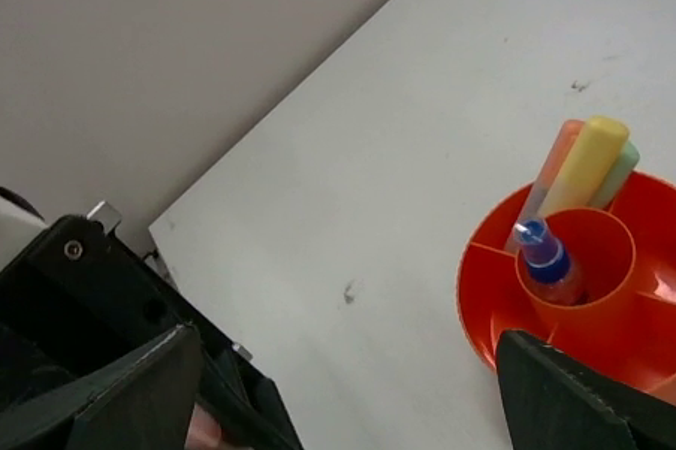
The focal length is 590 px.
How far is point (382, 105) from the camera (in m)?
0.617
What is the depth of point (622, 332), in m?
0.333
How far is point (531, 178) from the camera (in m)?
0.489
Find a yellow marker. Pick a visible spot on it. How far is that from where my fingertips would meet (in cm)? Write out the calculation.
Where the fingertips would meet: at (345, 341), depth: about 14.9 cm
Yellow marker: at (597, 148), depth: about 31.5 cm
Ahead = object depth - fingertip depth = 31.5 - 14.9 = 16.6 cm
Right of the fingertips: about 13.6 cm
Down from the fingertips: about -8.0 cm
Straight-line distance = sqrt(ahead^2 + right^2 + down^2) = sqrt(16.6^2 + 13.6^2 + (-8.0)^2) = 22.9 cm
